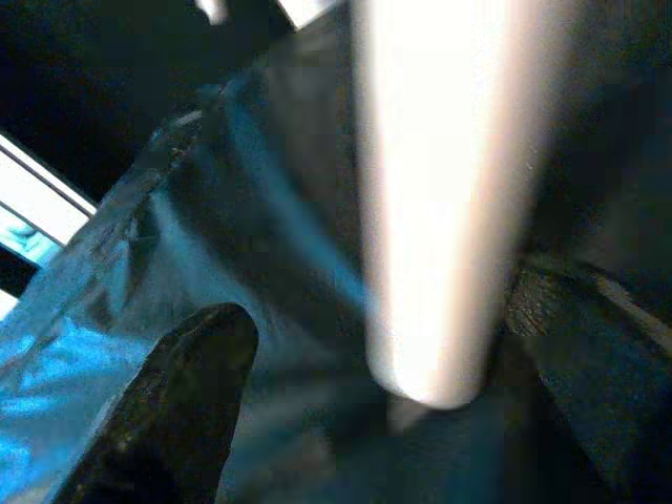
What distance is the spot at (548, 384) from the camera at? I'd estimate 79 millimeters.
Between the spot at (165, 406) and the spot at (221, 408), what's the distance? They're about 18 millimeters apart.
How far does the spot at (560, 336) lie from the point of view of this shot? 81 millimeters or so.
How far does the spot at (165, 406) lie from the point of view of this shot? It's about 63 millimeters away.
The spot at (625, 335) is less than 33 millimeters from camera, true? Reply YES or NO. NO
Please estimate how far the spot at (616, 287) lies from the spot at (560, 336). It comes to 13 millimeters.
Range to the spot at (616, 287)? The spot at (616, 287) sits about 77 millimeters away.
